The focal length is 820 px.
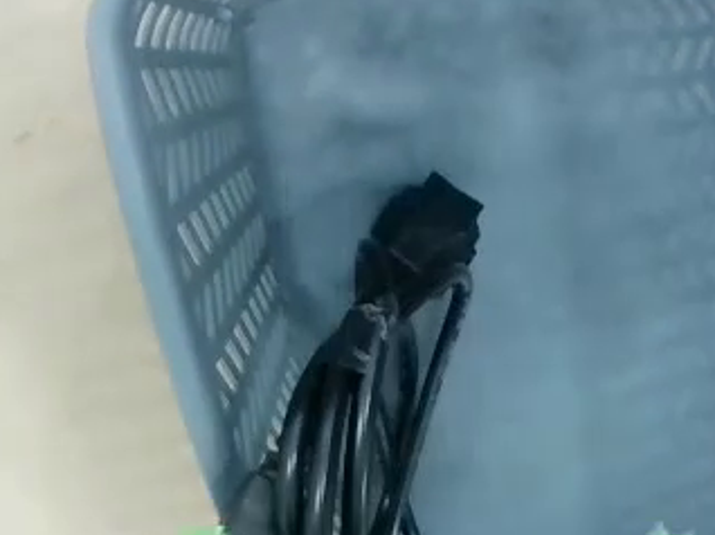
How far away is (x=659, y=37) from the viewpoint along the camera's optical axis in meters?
0.280

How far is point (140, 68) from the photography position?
17.9 cm

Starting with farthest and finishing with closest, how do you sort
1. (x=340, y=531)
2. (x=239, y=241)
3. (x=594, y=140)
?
(x=594, y=140) → (x=239, y=241) → (x=340, y=531)

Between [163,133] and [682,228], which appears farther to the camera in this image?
[682,228]

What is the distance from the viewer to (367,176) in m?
0.295

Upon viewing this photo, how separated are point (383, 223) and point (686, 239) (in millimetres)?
122

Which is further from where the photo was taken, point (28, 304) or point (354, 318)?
point (28, 304)

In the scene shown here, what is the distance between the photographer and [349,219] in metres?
0.299

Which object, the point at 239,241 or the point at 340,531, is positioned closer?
the point at 340,531

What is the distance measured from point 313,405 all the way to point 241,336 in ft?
0.153

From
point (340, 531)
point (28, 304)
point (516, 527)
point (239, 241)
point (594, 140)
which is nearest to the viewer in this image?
point (340, 531)

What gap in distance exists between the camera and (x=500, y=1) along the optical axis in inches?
10.94

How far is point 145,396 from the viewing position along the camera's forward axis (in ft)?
1.064

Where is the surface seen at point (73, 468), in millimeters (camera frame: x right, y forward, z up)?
(-126, 333, -84)

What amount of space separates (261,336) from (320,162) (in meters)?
0.071

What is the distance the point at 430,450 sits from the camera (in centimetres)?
32.5

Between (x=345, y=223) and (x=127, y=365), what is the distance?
0.106 meters

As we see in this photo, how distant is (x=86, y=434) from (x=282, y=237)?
12.2 centimetres

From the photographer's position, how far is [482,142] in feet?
0.957

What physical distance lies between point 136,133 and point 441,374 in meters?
0.154

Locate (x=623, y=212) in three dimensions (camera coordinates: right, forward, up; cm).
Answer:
(10.0, 29.8, 2.2)

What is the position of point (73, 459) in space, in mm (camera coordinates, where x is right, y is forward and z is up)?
(-125, 332, -79)

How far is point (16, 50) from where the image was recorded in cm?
28.8
